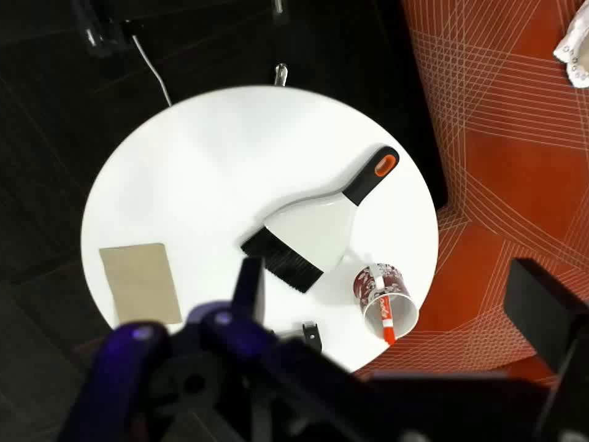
How far away does the mug at (361, 288) sit from the point where this was shot? A rough figure will do. Don't use digits.
Answer:
Seven hundred forty-three millimetres.
How far away does the marker at (387, 322) sit from the point where this was shot? A rough figure will do. Don't use digits.
Answer:
Six hundred eighty-three millimetres.
How far away does pixel (54, 325) sit from the point where this was shot? A rough figure will do. Don't use digits.
Answer:
One thousand six hundred fifty-one millimetres.
How far away does pixel (540, 97) sit from the point where this was shot? A rough figure will do. Don't use digits.
Answer:
Nine hundred seventy-three millimetres.
How far away does pixel (394, 310) sit from the point where this was shot? A rough figure will do. Don't use digits.
Answer:
Seven hundred seventy-nine millimetres.
How far away does pixel (289, 59) sit from the point where this was shot? A rough figure will do. Don't use digits.
Answer:
One thousand three hundred forty-two millimetres.
which of pixel (292, 43) and pixel (301, 178) does the camera see from farther away
Answer:
Pixel (292, 43).
